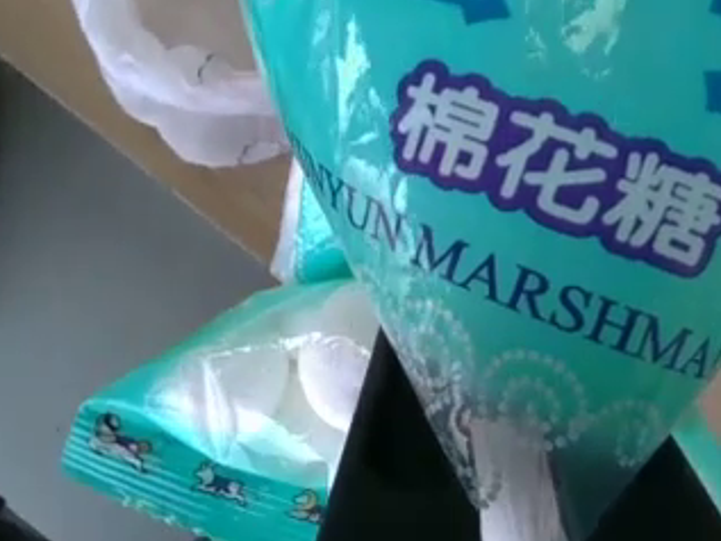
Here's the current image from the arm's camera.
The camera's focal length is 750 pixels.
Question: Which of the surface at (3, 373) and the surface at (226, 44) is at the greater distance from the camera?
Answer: the surface at (3, 373)

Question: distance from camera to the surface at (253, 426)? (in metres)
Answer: 0.11 m

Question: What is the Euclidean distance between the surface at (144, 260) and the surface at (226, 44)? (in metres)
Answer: 0.96 m

